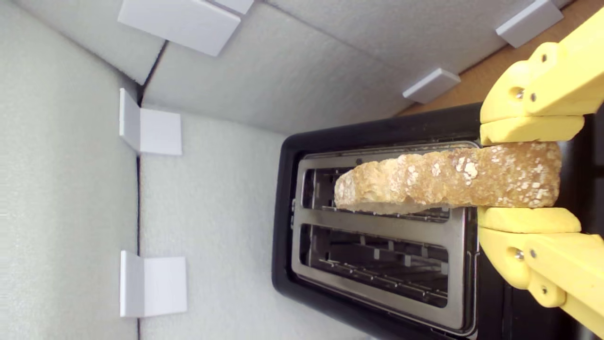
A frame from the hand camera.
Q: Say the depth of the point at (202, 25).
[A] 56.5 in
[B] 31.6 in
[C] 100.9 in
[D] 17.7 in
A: D
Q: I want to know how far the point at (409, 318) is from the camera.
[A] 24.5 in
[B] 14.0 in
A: B
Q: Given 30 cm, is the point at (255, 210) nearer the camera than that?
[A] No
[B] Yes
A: A
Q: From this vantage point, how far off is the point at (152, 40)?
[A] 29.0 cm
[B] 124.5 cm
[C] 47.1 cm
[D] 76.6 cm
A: C
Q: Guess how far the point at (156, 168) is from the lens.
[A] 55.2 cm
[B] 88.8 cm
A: A
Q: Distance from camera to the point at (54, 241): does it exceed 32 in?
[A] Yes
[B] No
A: B
